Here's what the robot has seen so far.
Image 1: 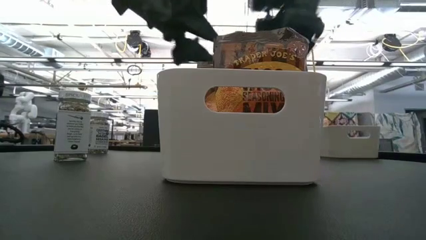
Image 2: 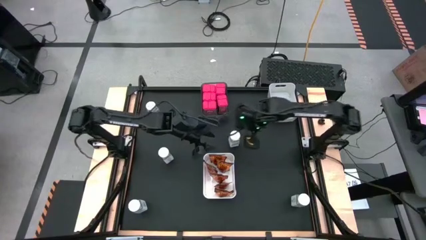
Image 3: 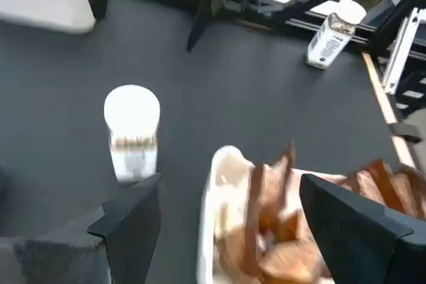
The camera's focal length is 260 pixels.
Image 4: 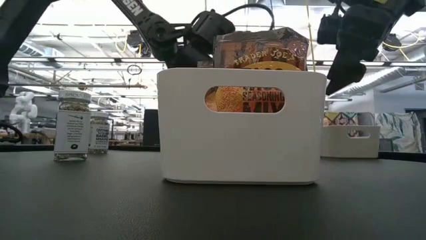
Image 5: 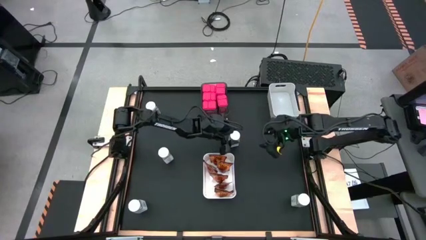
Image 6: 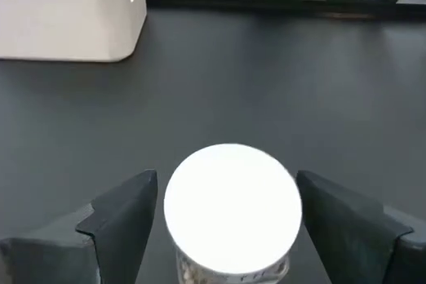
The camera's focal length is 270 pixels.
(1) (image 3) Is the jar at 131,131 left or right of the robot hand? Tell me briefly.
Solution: To bring the tool in line with the jar at 131,131, nudge it left.
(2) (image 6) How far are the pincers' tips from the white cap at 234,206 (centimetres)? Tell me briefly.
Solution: The gap between the jaw tips and the white cap at 234,206 is about 2.8 cm.
